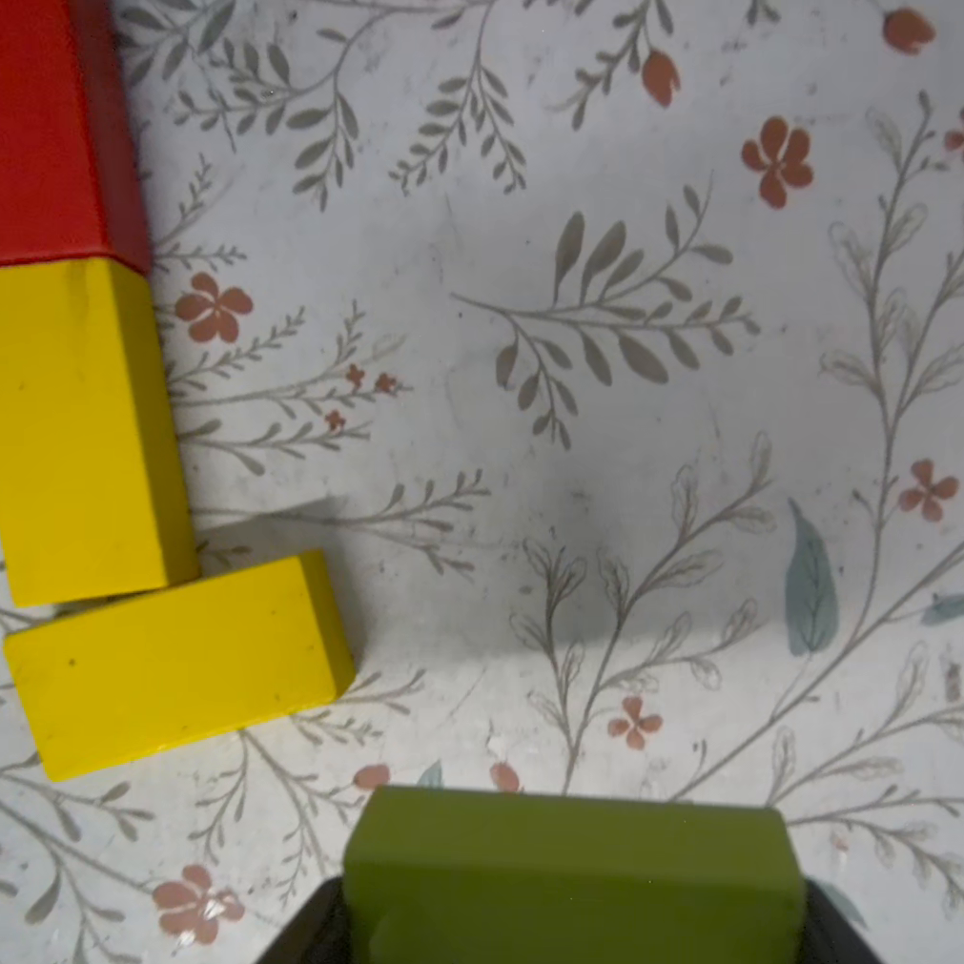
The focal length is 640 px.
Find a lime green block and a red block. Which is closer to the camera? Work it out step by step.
Lime green block: pixel (543, 917), depth: about 7.9 cm
Red block: pixel (15, 51), depth: about 11.8 cm
Depths: 7.9 < 11.8
Closer to the camera: lime green block
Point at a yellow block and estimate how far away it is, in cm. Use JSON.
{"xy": [60, 338], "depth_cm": 12.3}
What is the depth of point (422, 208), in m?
0.14
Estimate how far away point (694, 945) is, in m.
0.08
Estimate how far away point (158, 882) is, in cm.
15.0
